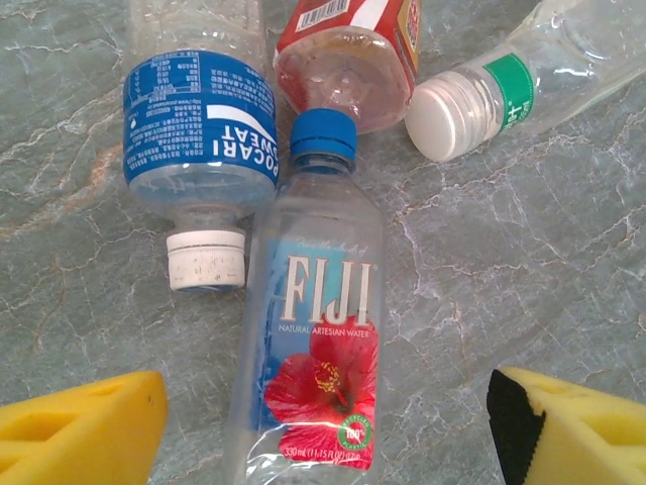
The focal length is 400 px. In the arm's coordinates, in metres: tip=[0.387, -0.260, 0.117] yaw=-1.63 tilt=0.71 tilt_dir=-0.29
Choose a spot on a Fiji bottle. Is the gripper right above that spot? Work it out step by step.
Fiji bottle: at (317, 343)
Going straight down, the gripper lands at: (299, 373)
Error right in the image ≈ 0.006 m
Error up in the image ≈ 0.010 m
Image right, in the arm's axes = (cos(yaw), sin(yaw)) = (cos(-1.63), sin(-1.63)) = (-0.059, -0.998)
Image up, in the arm's axes = (-sin(yaw), cos(yaw)) = (0.998, -0.059)
Move = error right · image right + error up · image up = 0.006 · (-0.059, -0.998) + 0.010 · (0.998, -0.059) = (0.010, -0.007) m
Target = tip + move = (0.387, -0.260) + (0.010, -0.007) = (0.397, -0.267) m
Distance to move = √(0.010² + (-0.007)²) = 0.012 m
Lined up (within 0.02 m)? 0.012 < 0.02, so yes
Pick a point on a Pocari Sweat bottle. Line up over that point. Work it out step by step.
Pocari Sweat bottle: at (202, 130)
Going straight down, the gripper lands at: (299, 373)
Error right in the image ≈ -0.037 m
Error up in the image ≈ 0.085 m
Image right, in the arm's axes = (cos(yaw), sin(yaw)) = (cos(-1.63), sin(-1.63)) = (-0.059, -0.998)
Image up, in the arm's axes = (-sin(yaw), cos(yaw)) = (0.998, -0.059)
Move = error right · image right + error up · image up = -0.037 · (-0.059, -0.998) + 0.085 · (0.998, -0.059) = (0.087, 0.032) m
Target = tip + move = (0.387, -0.260) + (0.087, 0.032) = (0.474, -0.228) m
Distance to move = √(0.087² + 0.032²) = 0.093 m
Lined up before moving (within 0.02 m)? 0.093 ≥ 0.02, so no
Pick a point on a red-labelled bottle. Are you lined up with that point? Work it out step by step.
Red-labelled bottle: at (347, 56)
Going straight down, the gripper lands at: (299, 373)
Error right in the image ≈ 0.019 m
Error up in the image ≈ 0.122 m
Image right, in the arm's axes = (cos(yaw), sin(yaw)) = (cos(-1.63), sin(-1.63)) = (-0.059, -0.998)
Image up, in the arm's axes = (-sin(yaw), cos(yaw)) = (0.998, -0.059)
Move = error right · image right + error up · image up = 0.019 · (-0.059, -0.998) + 0.122 · (0.998, -0.059) = (0.121, -0.026) m
Target = tip + move = (0.387, -0.260) + (0.121, -0.026) = (0.508, -0.286) m
Distance to move = √(0.121² + (-0.026)²) = 0.124 m
Lined up (within 0.02 m)? 0.124 ≥ 0.02, so no
